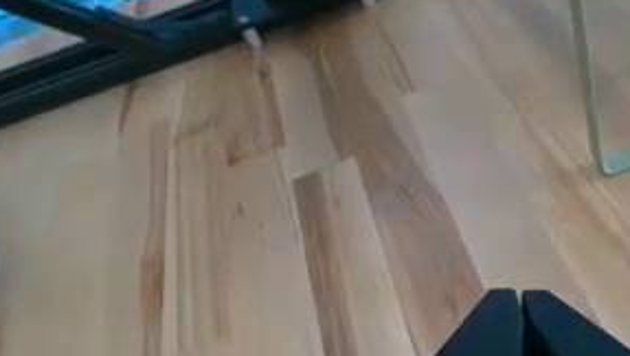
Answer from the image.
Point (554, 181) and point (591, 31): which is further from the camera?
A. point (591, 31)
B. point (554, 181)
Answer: A
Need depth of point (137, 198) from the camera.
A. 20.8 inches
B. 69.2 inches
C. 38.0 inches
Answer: A
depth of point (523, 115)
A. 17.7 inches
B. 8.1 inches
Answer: A
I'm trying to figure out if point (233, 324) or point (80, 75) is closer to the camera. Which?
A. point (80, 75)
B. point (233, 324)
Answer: B
